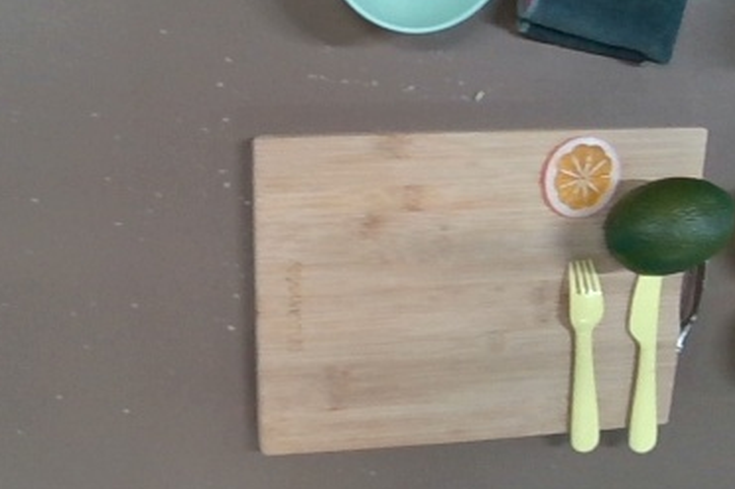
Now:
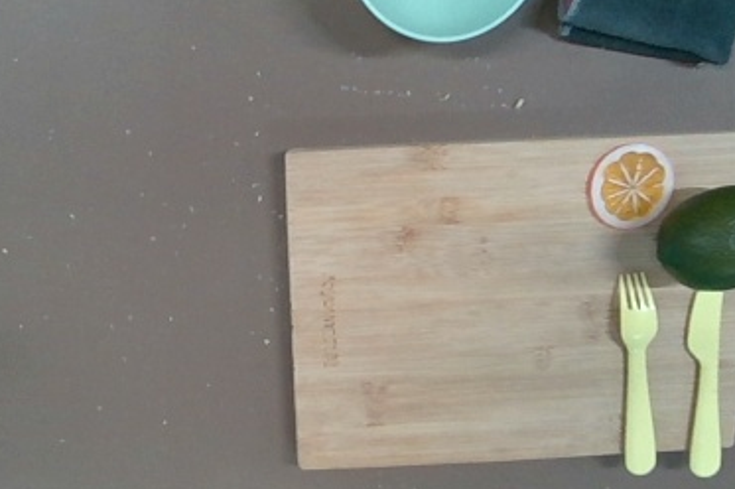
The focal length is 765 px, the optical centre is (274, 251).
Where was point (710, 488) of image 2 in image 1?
[646, 463]
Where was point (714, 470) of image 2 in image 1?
[650, 446]
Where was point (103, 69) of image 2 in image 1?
[70, 51]
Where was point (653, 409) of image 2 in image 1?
[597, 389]
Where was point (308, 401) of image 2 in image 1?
[272, 386]
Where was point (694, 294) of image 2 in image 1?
[636, 280]
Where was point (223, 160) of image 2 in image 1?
[191, 146]
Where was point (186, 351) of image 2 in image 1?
[149, 338]
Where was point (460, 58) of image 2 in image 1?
[424, 50]
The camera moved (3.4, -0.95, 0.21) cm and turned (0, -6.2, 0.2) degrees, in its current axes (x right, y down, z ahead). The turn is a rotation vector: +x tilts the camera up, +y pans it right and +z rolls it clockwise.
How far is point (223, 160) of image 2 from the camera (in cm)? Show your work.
In image 1: (191, 146)
Lens distortion: small
Corrected for the turn = (191, 146) rotated by (0, 6.2, -0.2) degrees = (274, 147)
Parallax in x = 274 - 223 = 51 px
Pixels from centre = 274 - 274 = 0 px
Depth = (focal length * move right - pixels from centre * move ahead) / parallax = (765 * 3.4 - 0 * 0.21) / 51 = (2601 - 0) / 51 = 2601 / 51 = 51.0 cm
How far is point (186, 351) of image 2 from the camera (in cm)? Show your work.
In image 1: (149, 338)
Lens distortion: small
Corrected for the turn = (149, 338) rotated by (0, 6.2, -0.2) degrees = (233, 337)
Parallax in x = 233 - 186 = 47 px
Pixels from centre = 233 - 274 = -41 px
Depth = (focal length * move right - pixels from centre * move ahead) / parallax = (765 * 3.4 - (-41) * 0.21) / 47 = (2601 - (-8.61)) / 47 = 2609.61 / 47 = 55.5 cm
